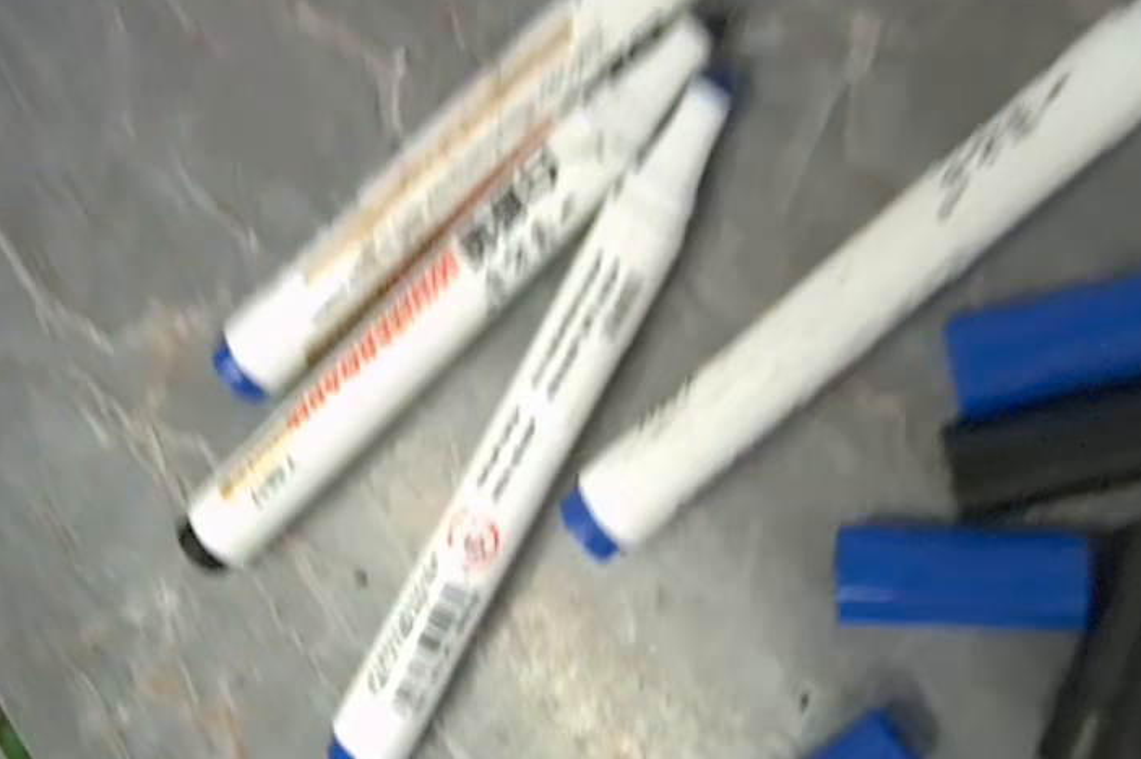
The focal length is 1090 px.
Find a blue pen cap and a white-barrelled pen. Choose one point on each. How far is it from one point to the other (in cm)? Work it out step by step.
Blue pen cap: at (919, 576), depth: about 15.5 cm
White-barrelled pen: at (1114, 77), depth: about 14.4 cm
Gap across the image: about 6.6 cm
Depth gap = 15.5 - 14.4 = 1.1 cm
Distance = sqrt(gap across the image^2 + depth gap^2) = sqrt(6.6^2 + 1.1^2) = 6.7 cm
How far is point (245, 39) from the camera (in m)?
0.202
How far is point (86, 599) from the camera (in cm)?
21.9
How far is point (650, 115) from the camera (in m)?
0.169
